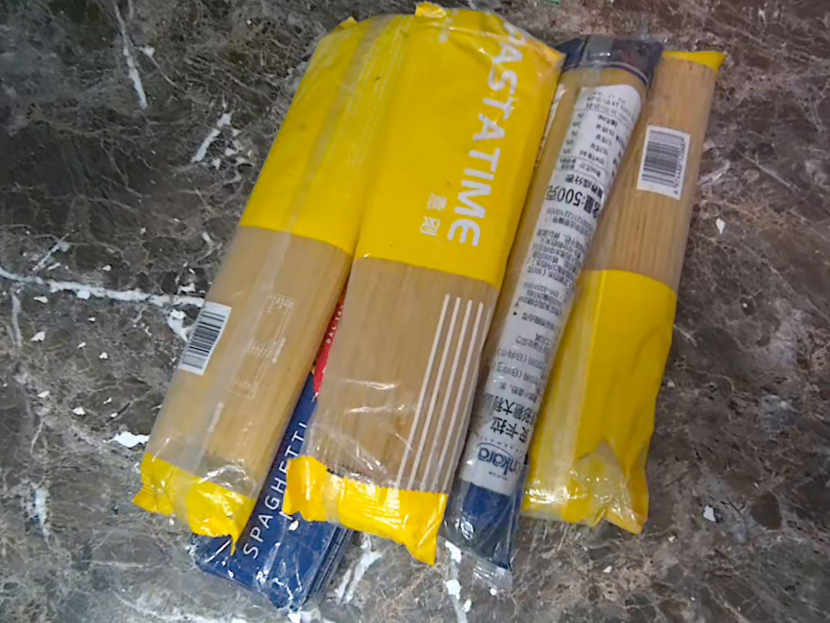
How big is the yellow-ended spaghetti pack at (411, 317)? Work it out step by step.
Actual size ≈ 26.1 cm
Endpoints: (357, 529), (490, 15)
Size in the image = sqrt((490 - 357)^2 + (529 - 15)^2) = 531 px
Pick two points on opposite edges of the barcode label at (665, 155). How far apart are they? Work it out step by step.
Actual size ≈ 3.6 cm
Endpoints: (659, 192), (670, 128)
Size in the image = sqrt((670 - 659)^2 + (192 - 128)^2) = 65 px
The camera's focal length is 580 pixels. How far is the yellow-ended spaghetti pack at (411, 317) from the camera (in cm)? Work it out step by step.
Depth = focal length * actual size / size in the image = 580 * 26.1 / 531 = 28.5 cm
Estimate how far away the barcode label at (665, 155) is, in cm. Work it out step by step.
Depth = focal length * actual size / size in the image = 580 * 3.6 / 65 = 32.1 cm
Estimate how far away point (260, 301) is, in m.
0.307
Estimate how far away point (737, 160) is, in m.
0.350
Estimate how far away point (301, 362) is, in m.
0.298
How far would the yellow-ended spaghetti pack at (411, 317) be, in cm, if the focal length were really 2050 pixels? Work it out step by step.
Depth = focal length * actual size / size in the image = 2050 * 26.1 / 531 = 100.8 cm
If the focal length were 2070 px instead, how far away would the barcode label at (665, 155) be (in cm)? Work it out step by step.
Depth = focal length * actual size / size in the image = 2070 * 3.6 / 65 = 114.6 cm
